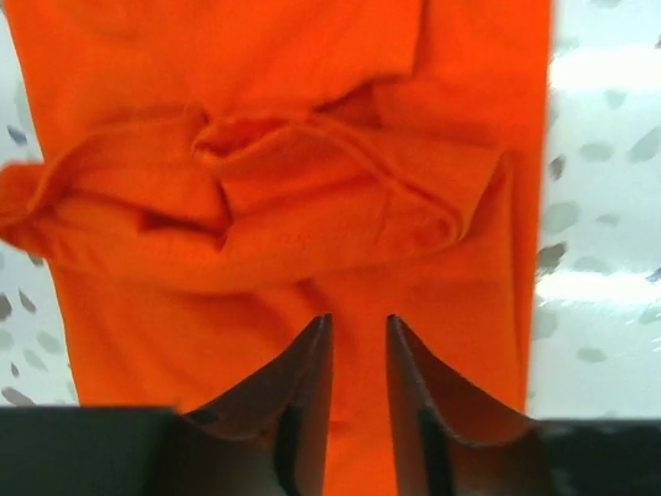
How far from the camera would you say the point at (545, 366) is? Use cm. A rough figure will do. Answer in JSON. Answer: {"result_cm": 20}
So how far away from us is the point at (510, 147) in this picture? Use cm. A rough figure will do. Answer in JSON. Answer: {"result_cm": 18}
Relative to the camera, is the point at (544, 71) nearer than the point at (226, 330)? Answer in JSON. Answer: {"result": true}
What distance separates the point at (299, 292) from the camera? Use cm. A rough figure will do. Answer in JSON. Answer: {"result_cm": 21}
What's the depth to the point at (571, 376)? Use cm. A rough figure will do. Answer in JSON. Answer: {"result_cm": 20}
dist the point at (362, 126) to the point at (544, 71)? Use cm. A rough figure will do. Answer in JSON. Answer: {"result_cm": 7}
